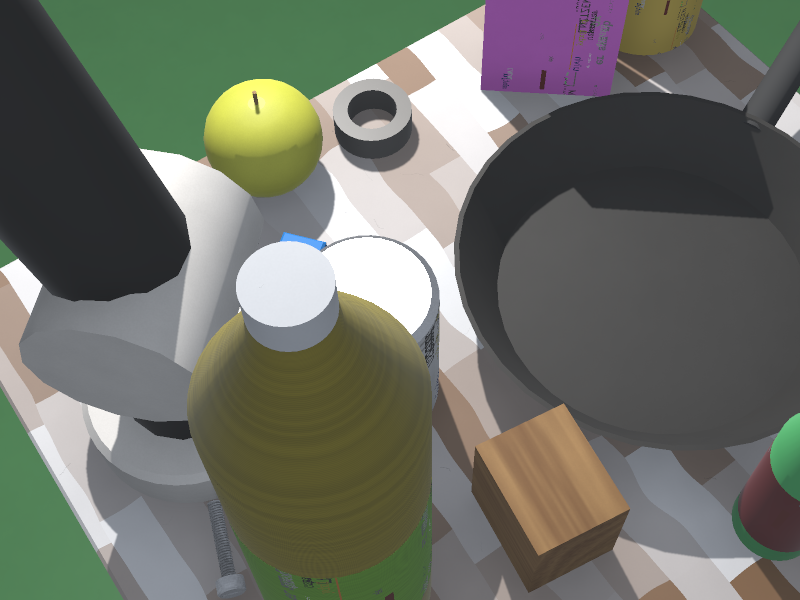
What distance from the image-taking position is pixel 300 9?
2003mm

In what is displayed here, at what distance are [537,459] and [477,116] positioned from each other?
10.96 inches

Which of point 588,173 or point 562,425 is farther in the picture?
point 588,173

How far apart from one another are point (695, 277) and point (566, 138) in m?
0.117

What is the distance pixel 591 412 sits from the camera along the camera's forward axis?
0.659m

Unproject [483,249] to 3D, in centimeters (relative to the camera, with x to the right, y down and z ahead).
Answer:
(5.0, -3.0, 69.4)

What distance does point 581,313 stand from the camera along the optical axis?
0.691 metres

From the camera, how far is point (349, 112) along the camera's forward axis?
2.502 ft

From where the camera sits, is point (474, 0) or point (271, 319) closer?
point (271, 319)

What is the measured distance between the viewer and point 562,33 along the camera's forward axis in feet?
2.390

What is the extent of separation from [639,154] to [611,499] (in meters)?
0.260

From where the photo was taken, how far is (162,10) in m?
2.009

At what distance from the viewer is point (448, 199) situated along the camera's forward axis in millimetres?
739

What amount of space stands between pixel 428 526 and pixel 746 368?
25.7 cm

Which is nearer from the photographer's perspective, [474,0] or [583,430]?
[583,430]

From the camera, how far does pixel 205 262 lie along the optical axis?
0.524 meters

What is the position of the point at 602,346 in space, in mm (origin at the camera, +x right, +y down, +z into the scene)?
(119, 27, 680)
